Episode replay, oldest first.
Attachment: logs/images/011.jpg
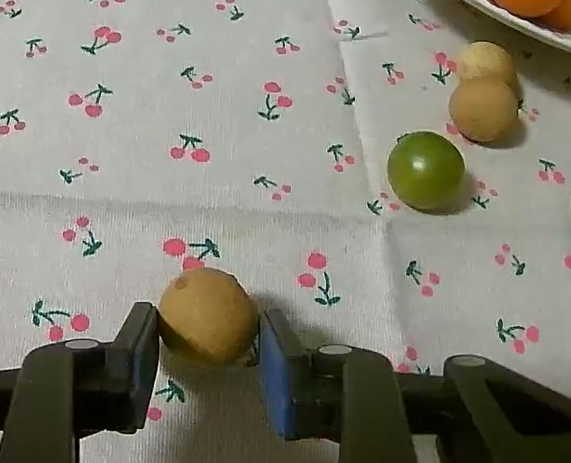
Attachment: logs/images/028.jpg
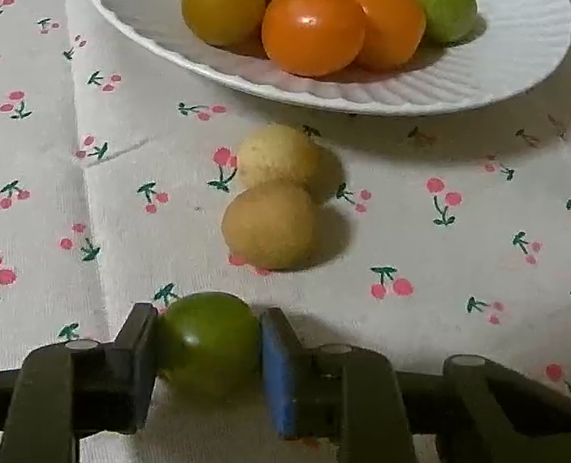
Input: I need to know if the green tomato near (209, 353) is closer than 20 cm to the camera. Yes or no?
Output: yes
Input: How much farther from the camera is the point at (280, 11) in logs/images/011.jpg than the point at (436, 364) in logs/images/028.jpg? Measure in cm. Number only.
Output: 8.7
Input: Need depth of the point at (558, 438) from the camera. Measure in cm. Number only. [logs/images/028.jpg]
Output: 7.3
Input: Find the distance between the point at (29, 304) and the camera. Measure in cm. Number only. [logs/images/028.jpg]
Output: 16.5
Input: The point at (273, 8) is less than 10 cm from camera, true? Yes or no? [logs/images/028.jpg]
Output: no
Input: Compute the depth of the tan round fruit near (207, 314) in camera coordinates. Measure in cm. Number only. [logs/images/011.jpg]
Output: 14.3
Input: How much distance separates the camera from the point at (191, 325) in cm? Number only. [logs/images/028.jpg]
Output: 14.0
